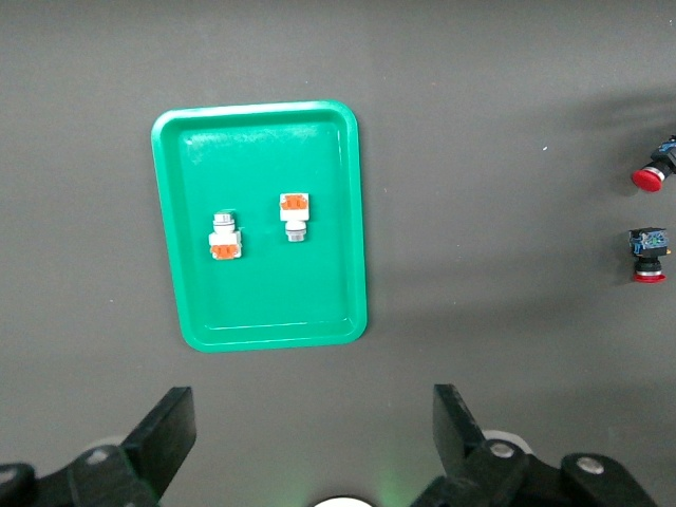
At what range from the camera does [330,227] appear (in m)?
0.58

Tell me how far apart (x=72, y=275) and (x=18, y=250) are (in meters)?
0.08

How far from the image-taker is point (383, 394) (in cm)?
64.0

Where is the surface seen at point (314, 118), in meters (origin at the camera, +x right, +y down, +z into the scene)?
(-0.036, -0.183, 0.538)

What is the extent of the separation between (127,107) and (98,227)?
170mm

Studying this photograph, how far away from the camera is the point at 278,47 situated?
20.64 inches

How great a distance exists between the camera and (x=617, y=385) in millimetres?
647

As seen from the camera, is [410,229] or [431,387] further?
[431,387]

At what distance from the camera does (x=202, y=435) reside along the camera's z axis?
0.65 meters

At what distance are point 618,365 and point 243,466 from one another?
2.037ft

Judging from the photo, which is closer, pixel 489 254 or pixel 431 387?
pixel 489 254

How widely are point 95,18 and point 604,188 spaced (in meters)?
0.72

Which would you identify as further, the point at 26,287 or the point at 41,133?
the point at 26,287

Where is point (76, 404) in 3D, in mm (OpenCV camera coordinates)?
(-412, 227, 631)

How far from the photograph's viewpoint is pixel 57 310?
59.5 cm

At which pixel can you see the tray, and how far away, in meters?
(265,290), 0.595 meters

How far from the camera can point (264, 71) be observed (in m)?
0.53

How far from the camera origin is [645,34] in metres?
0.53
